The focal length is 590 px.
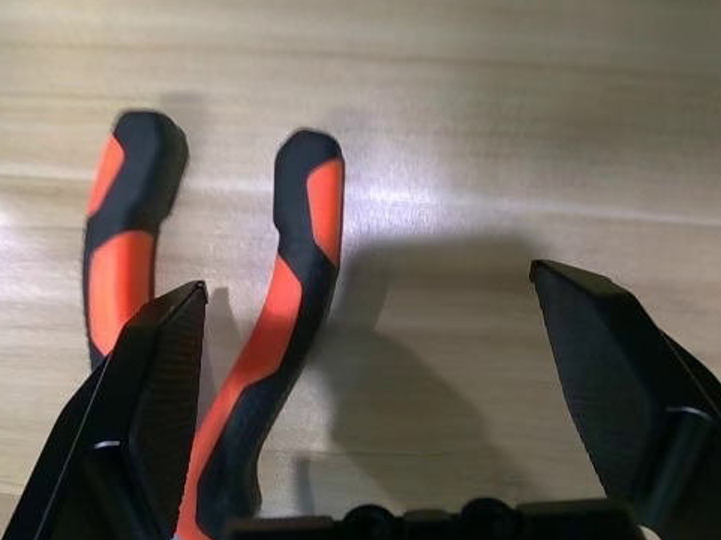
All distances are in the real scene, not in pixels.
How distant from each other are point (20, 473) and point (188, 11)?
13.3 cm

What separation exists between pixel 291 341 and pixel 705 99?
12.8cm

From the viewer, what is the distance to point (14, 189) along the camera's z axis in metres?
0.158

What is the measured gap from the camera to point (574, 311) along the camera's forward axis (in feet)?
0.364

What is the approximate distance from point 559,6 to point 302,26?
7.1 centimetres

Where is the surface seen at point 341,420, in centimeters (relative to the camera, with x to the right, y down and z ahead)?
(-0.5, 4.0, 15.6)

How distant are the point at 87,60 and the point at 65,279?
2.41 inches

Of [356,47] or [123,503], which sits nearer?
[123,503]

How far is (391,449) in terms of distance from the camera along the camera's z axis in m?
0.155

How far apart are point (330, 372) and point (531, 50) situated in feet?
0.336

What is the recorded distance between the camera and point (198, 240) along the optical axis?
0.157 metres

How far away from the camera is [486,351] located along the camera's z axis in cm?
15.7

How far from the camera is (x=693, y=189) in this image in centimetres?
15.9

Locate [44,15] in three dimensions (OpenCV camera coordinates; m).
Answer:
(-0.089, -0.072, 0.160)

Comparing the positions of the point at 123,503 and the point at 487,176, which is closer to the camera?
the point at 123,503

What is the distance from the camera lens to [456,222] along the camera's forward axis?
158 mm

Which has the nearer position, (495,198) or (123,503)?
(123,503)

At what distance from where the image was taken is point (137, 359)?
9.3 centimetres

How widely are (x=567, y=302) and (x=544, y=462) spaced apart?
0.061m

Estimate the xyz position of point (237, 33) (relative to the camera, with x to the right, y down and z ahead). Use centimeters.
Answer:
(-3.4, -6.5, 16.0)

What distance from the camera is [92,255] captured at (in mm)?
144
